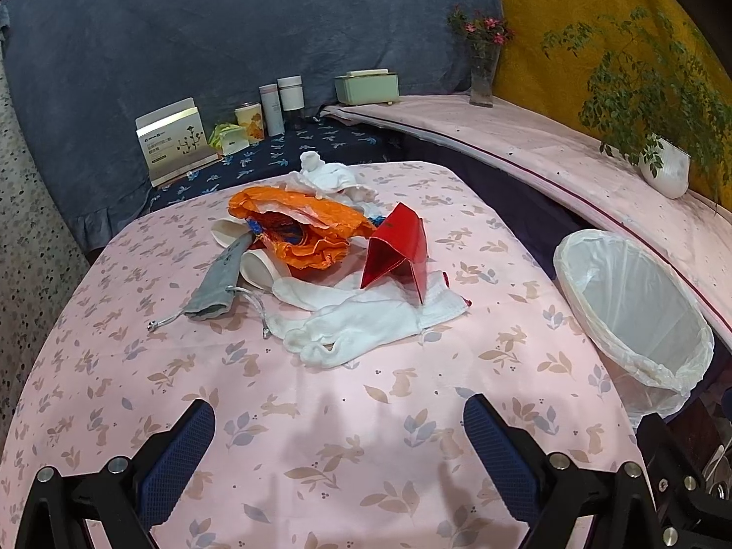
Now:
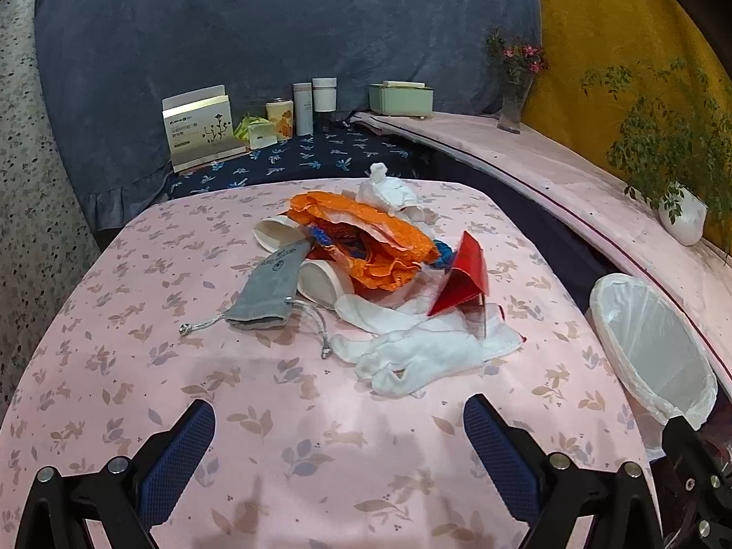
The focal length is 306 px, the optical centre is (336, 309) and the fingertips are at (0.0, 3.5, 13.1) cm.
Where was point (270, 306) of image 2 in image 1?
[215, 296]
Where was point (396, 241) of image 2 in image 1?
[322, 221]
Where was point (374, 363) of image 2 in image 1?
[303, 338]
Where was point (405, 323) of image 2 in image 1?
[341, 298]
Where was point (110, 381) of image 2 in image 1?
[94, 378]
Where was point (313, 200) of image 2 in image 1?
[247, 195]
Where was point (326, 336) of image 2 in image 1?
[264, 317]
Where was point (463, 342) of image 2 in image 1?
[396, 310]
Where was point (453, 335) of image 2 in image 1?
[385, 304]
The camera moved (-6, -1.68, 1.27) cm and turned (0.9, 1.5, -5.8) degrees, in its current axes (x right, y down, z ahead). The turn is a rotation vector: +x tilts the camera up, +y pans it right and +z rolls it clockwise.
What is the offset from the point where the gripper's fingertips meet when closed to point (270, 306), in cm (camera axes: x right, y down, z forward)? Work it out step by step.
Match in image 1: (215, 296)
Lens distortion: too large to triangulate
Depth ~ 24.3 cm
Right of the camera ~ -5.4 cm
Down from the camera ~ -0.2 cm
From the fingertips = (right, down, depth) - fingertips = (-5.4, -0.2, 24.3) - (0.0, 3.5, 13.1) = (-5.4, -3.7, 11.2) cm
Between the fingers? no
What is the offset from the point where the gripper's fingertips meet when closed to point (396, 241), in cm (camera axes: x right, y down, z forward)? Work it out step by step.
Match in image 1: (322, 221)
Lens distortion: small
Without the rotation = (322, 221) rotated by (-0.9, -1.5, 5.8) degrees = (323, 225)
Shift in x = 323 - 396 = -73 px
Pixels from centre = 323 - 336 = -13 px
Depth = (focal length * move right - pixels from centre * move ahead) / shift = (306 * (-6) - (-13) * 1.27) / (-73) = (-1836 - (-16.51)) / (-73) = -1819.49 / (-73) = 24.9 cm
Right of the camera ~ 5.0 cm
Down from the camera ~ -5.7 cm
From the fingertips = (right, down, depth) - fingertips = (5.0, -5.7, 24.9) - (0.0, 3.5, 13.1) = (5.0, -9.2, 11.8) cm
Between the fingers? no
